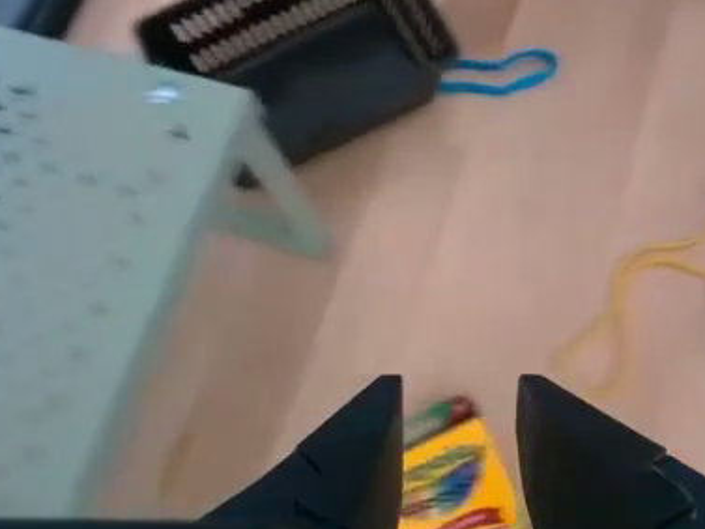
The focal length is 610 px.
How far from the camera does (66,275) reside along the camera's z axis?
20.5 centimetres

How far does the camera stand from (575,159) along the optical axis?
1.152 feet

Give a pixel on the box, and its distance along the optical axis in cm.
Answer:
(453, 505), 29.5 cm

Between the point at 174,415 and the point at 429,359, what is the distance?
0.479 ft

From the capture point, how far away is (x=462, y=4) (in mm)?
394

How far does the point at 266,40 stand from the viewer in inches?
15.58

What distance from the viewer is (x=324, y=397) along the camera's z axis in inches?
13.13

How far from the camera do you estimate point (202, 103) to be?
0.217 m

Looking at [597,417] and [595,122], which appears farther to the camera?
[595,122]

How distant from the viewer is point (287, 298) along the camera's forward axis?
1.161ft

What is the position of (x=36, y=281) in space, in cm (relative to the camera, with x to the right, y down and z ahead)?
(-10.3, 0.6, 20.6)

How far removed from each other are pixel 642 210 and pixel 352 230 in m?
0.168

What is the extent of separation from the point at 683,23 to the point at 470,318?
231 mm

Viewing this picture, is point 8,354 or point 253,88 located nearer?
point 8,354

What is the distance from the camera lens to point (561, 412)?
8.5cm

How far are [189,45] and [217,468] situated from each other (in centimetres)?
24.8

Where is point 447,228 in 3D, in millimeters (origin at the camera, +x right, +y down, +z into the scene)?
(56, -20, 351)

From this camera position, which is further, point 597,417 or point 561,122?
point 561,122
